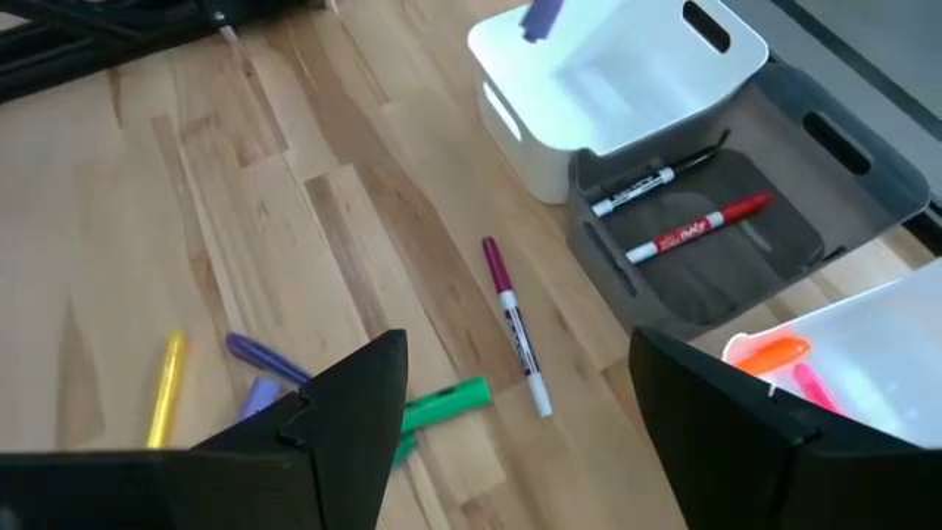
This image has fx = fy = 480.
Query: Tell me the distance from the viewpoint to the magenta pen at x=512, y=320.
A) 34.1 centimeters
B) 17.0 centimeters
Result: A)
